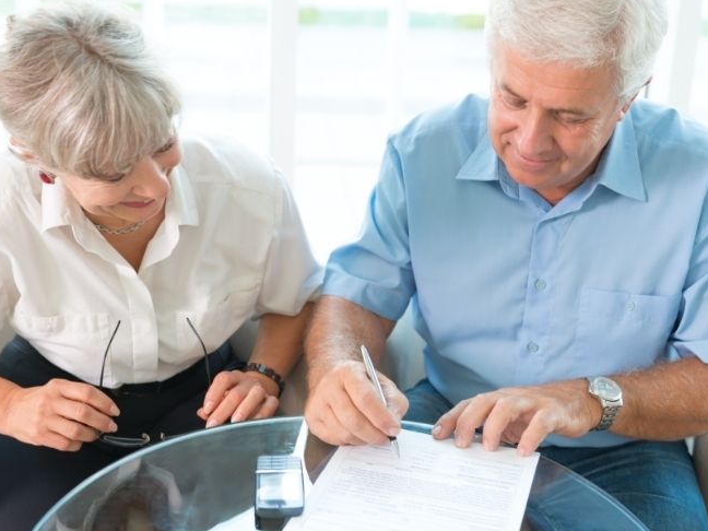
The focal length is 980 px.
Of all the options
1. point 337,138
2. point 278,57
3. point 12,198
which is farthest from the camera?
point 337,138

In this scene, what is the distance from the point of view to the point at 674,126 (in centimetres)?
168

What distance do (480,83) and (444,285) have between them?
1.34 metres

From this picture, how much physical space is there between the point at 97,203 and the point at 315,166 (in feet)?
6.51

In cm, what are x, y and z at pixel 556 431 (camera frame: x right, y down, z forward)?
(29, 24, 141)

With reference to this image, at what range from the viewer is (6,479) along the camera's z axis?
157cm

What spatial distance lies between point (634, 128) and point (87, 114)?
2.98 feet

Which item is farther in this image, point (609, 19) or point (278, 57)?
point (278, 57)

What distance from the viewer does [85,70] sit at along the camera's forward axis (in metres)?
1.37

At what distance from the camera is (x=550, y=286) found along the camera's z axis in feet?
5.48

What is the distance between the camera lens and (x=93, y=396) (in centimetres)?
151

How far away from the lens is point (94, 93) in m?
1.35

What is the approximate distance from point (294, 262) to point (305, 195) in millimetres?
1354

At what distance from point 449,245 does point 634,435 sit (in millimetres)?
438

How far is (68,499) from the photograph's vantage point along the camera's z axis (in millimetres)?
1350

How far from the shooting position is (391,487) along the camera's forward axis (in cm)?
131

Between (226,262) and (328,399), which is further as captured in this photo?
(226,262)

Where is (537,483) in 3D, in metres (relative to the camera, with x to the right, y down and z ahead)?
(0.25, 0.30, 1.36)

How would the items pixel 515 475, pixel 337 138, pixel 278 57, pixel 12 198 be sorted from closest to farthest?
pixel 515 475
pixel 12 198
pixel 278 57
pixel 337 138

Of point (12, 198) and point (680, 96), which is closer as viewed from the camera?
point (12, 198)

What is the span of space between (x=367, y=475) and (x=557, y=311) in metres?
0.51

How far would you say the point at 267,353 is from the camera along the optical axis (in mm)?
1791

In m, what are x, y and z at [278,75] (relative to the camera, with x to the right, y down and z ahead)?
(-0.18, -0.45, 2.34)
